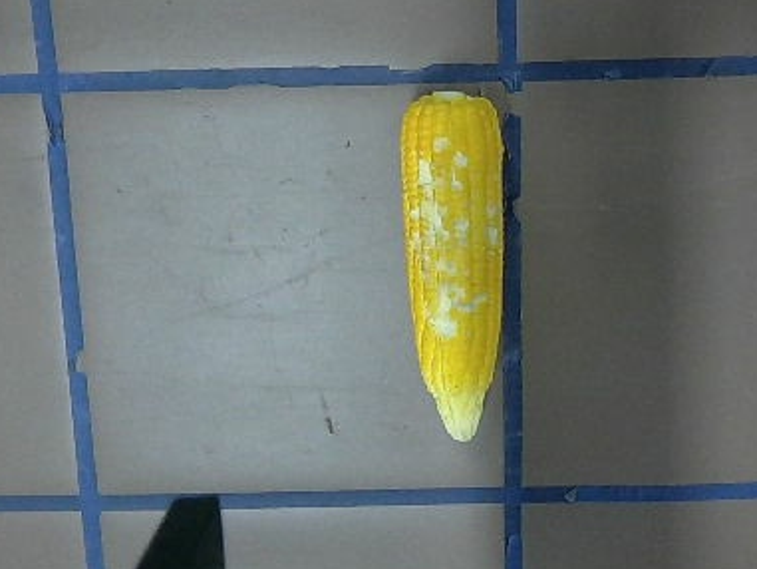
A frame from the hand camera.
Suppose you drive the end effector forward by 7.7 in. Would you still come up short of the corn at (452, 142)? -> yes
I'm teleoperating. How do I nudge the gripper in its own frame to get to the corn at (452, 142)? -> 0.1 in left, 1.8 in up, 10.9 in forward
